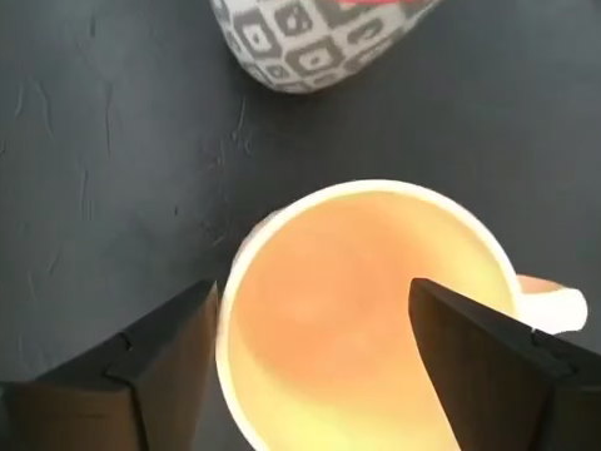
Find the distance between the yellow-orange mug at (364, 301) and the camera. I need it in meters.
0.176
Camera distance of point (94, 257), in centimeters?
17.9
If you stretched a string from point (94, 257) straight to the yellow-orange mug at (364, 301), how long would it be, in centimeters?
12.3
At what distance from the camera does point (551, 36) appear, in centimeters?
21.5
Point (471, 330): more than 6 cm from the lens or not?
Yep
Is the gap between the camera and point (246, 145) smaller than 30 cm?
Yep
